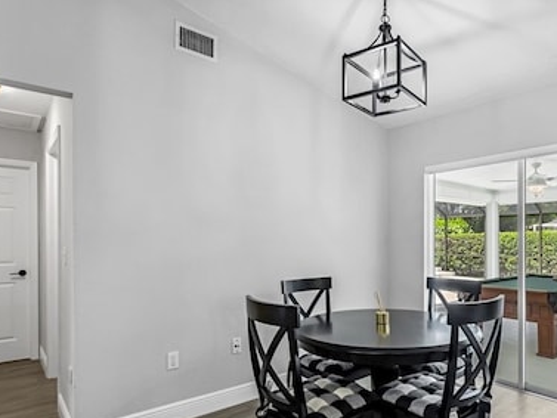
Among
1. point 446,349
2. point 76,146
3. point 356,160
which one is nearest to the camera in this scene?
point 446,349

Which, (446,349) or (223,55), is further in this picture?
(223,55)

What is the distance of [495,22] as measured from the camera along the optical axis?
2.65m

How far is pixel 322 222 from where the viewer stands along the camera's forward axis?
3.94m

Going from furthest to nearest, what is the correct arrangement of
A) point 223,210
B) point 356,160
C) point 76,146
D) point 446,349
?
point 356,160 > point 223,210 > point 76,146 > point 446,349

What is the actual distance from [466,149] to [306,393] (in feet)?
9.17

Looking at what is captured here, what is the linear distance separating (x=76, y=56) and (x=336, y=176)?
7.37 feet

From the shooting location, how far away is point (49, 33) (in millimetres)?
2801

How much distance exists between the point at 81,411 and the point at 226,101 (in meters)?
2.37

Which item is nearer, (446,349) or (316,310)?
(446,349)

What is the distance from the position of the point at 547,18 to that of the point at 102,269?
10.7ft

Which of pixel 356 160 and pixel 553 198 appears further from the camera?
pixel 356 160

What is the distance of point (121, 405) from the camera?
9.27ft

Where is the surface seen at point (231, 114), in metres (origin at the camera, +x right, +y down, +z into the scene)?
(-0.34, -0.74, 3.45)

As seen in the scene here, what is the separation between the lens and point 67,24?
9.41ft

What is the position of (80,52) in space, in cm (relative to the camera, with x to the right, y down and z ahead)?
(-119, -96, 289)

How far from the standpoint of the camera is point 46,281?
174 inches

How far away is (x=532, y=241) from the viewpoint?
328 cm

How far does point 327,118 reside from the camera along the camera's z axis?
4.05 metres

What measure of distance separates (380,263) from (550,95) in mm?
2275

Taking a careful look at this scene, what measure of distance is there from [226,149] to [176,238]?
80 centimetres

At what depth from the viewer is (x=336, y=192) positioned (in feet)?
13.3

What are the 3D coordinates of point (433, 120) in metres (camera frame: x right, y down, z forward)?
(1.59, -0.90, 4.08)
